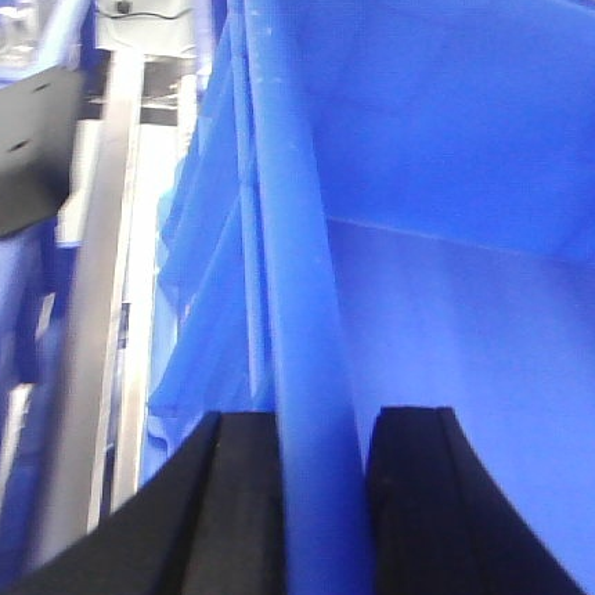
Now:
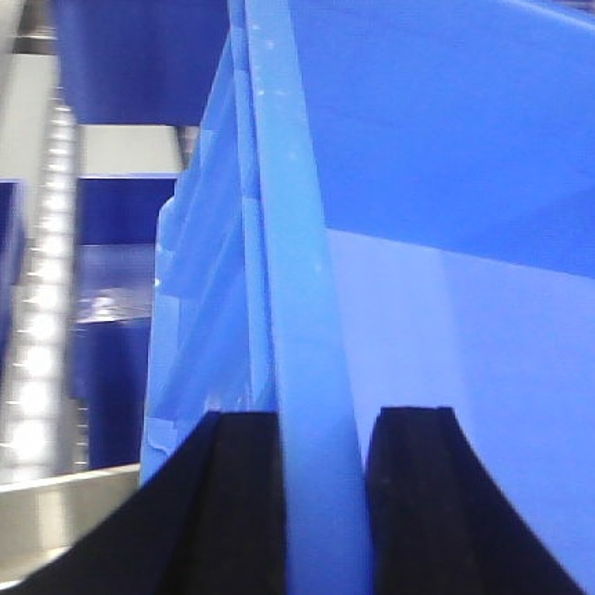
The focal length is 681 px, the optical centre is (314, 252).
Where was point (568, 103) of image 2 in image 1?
[567, 91]
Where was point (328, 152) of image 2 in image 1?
[327, 142]
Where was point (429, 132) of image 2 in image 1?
[428, 121]
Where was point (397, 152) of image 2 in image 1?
[396, 142]
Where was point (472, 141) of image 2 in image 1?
[471, 131]
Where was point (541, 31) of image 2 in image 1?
[541, 19]
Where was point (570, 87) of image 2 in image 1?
[570, 76]
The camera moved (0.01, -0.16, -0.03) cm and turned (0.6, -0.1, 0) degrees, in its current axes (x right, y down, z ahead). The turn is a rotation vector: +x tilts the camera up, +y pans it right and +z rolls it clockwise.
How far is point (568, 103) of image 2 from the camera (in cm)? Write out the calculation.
Same point in image 1: (567, 91)
Lens distortion: small
Without the rotation = (567, 91) rotated by (-0.6, 0.1, 0) degrees = (568, 98)
Parallax in y = 98 − 103 = -5 px, too small to triangulate
Depth by eye ≈ 33.9 cm
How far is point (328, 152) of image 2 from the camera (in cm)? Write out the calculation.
Same point in image 1: (327, 142)
Lens distortion: small
Without the rotation = (327, 142) rotated by (-0.6, 0.1, 0) degrees = (328, 149)
Parallax in y = 149 − 152 = -3 px, too small to triangulate
Depth by eye ≈ 34.3 cm
